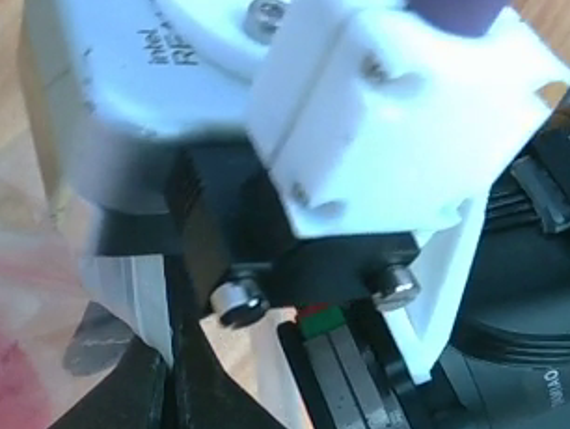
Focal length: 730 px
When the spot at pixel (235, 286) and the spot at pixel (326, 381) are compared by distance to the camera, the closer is the spot at pixel (235, 286).
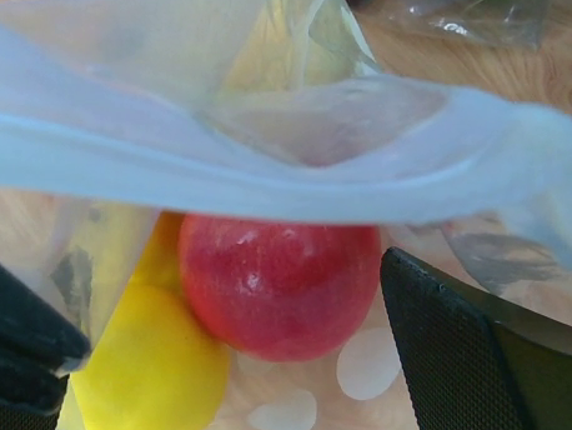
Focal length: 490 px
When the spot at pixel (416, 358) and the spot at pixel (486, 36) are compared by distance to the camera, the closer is the spot at pixel (416, 358).
